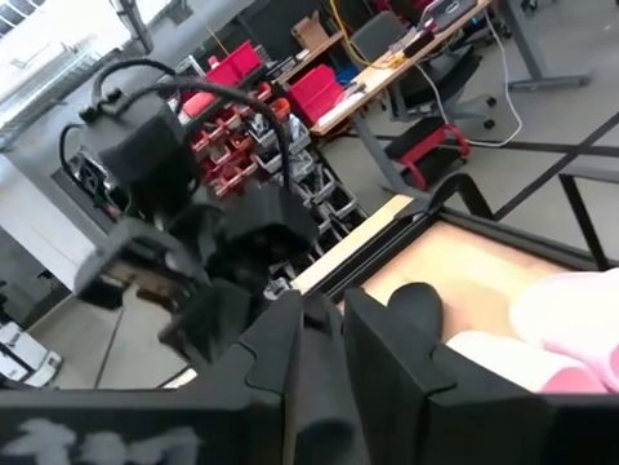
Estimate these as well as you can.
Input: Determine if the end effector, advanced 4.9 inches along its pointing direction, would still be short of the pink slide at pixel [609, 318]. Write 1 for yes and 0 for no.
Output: 1
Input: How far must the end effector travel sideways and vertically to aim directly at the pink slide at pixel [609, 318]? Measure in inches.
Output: 8.8 to the right, 4.0 down
